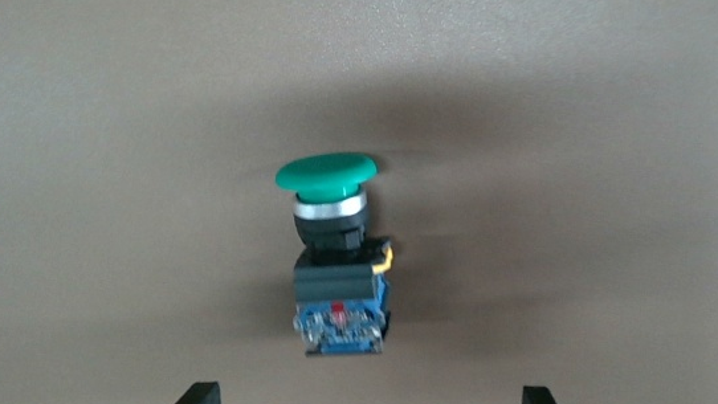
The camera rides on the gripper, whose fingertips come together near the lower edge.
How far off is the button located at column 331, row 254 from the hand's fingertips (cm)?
6.3
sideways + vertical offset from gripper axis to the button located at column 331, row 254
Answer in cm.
2.0 to the left, then 3.8 up
